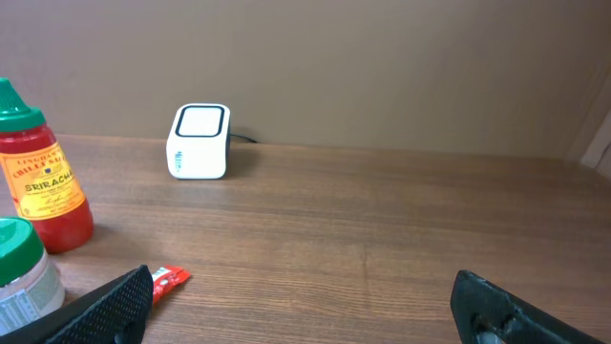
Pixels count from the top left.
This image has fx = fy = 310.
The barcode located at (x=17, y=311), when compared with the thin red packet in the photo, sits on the left.
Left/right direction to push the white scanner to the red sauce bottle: left.
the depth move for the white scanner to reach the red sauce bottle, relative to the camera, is closer
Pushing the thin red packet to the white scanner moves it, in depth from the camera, farther
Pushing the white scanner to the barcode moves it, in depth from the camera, closer
